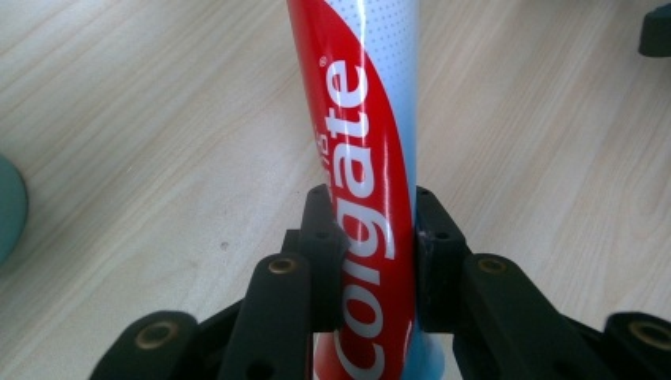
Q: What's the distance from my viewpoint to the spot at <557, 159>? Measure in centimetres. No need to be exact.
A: 18 cm.
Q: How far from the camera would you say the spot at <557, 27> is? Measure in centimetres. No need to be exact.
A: 20 cm.
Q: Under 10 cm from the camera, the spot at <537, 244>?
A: No.
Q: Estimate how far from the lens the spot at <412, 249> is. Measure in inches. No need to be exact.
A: 3 in.
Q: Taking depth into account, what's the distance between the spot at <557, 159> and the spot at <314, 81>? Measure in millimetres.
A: 155 mm.
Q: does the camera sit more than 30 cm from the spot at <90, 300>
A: No.
